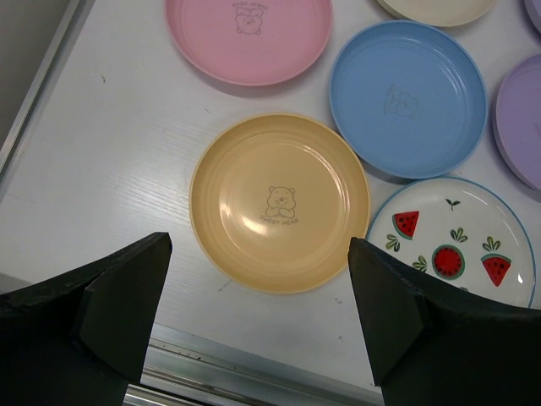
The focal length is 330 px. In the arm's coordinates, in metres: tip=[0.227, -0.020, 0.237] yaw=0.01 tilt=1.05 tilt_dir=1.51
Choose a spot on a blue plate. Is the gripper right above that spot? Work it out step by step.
Blue plate: at (410, 106)
Spot straight below the gripper: (241, 253)
Offset right in the picture ~ 0.208 m
Offset up in the picture ~ 0.185 m
Picture right, in the arm's axes = (cos(yaw), sin(yaw)) = (cos(0.01), sin(0.01)) = (1.000, 0.010)
Picture up, in the arm's axes = (-sin(yaw), cos(yaw)) = (-0.010, 1.000)
Move = offset right * picture right + offset up * picture up = 0.208 * (1.000, 0.010) + 0.185 * (-0.010, 1.000) = (0.206, 0.187) m
Goal = tip + move = (0.227, -0.020) + (0.206, 0.187) = (0.433, 0.167) m
Distance to move = sqrt(0.206**2 + 0.187**2) = 0.278 m
Lined up (within 0.02 m)? 0.278 >= 0.02, so no
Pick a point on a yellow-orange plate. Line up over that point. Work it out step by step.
Yellow-orange plate: at (281, 199)
Spot straight below the gripper: (241, 253)
Offset right in the picture ~ 0.045 m
Offset up in the picture ~ 0.063 m
Picture right, in the arm's axes = (cos(yaw), sin(yaw)) = (cos(0.01), sin(0.01)) = (1.000, 0.010)
Picture up, in the arm's axes = (-sin(yaw), cos(yaw)) = (-0.010, 1.000)
Move = offset right * picture right + offset up * picture up = 0.045 * (1.000, 0.010) + 0.063 * (-0.010, 1.000) = (0.044, 0.063) m
Goal = tip + move = (0.227, -0.020) + (0.044, 0.063) = (0.271, 0.043) m
Distance to move = sqrt(0.044**2 + 0.063**2) = 0.077 m
Lined up already (within 0.02 m)? 0.077 >= 0.02, so no
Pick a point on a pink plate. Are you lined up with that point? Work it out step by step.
Pink plate: at (262, 42)
Spot straight below the gripper: (241, 253)
Offset right in the picture ~ 0.022 m
Offset up in the picture ~ 0.259 m
Picture right, in the arm's axes = (cos(yaw), sin(yaw)) = (cos(0.01), sin(0.01)) = (1.000, 0.010)
Picture up, in the arm's axes = (-sin(yaw), cos(yaw)) = (-0.010, 1.000)
Move = offset right * picture right + offset up * picture up = 0.022 * (1.000, 0.010) + 0.259 * (-0.010, 1.000) = (0.019, 0.259) m
Goal = tip + move = (0.227, -0.020) + (0.019, 0.259) = (0.246, 0.239) m
Distance to move = sqrt(0.019**2 + 0.259**2) = 0.260 m
Lined up (within 0.02 m)? 0.260 >= 0.02, so no
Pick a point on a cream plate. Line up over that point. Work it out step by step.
Cream plate: at (448, 227)
Spot straight below the gripper: (241, 253)
Offset right in the picture ~ 0.249 m
Offset up in the picture ~ 0.033 m
Picture right, in the arm's axes = (cos(yaw), sin(yaw)) = (cos(0.01), sin(0.01)) = (1.000, 0.010)
Picture up, in the arm's axes = (-sin(yaw), cos(yaw)) = (-0.010, 1.000)
Move = offset right * picture right + offset up * picture up = 0.249 * (1.000, 0.010) + 0.033 * (-0.010, 1.000) = (0.249, 0.035) m
Goal = tip + move = (0.227, -0.020) + (0.249, 0.035) = (0.476, 0.015) m
Distance to move = sqrt(0.249**2 + 0.035**2) = 0.251 m
Lined up already (within 0.02 m)? 0.251 >= 0.02, so no
